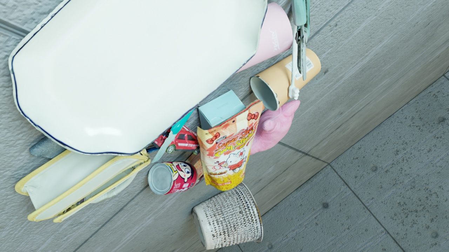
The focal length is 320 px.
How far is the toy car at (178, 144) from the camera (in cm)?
56.9
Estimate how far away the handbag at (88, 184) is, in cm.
49.4
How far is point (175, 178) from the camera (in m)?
0.656
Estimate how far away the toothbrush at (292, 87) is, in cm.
53.2
